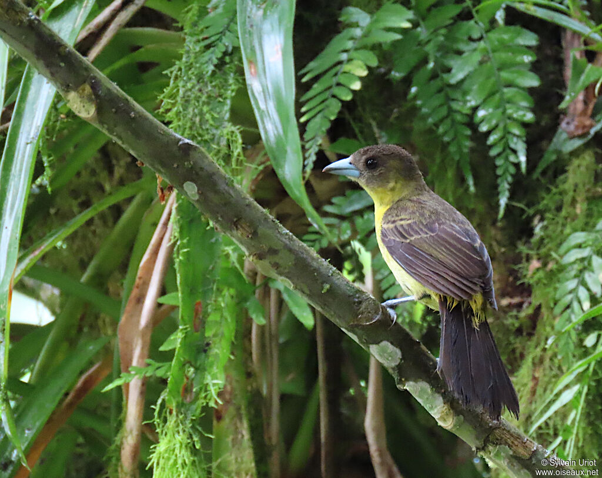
Give me the width of the bird located at [435, 272], please. (Unit: centimetres) Return JSON.
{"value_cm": 6.2}
Please tell me how long the bird located at [435, 272] is. (Unit: centimetres) Return JSON.
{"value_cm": 16.5}
Tell me the distance from the viewpoint to the bird located at [435, 272]. (Unit: centimetres) Return JSON.
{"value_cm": 49.8}
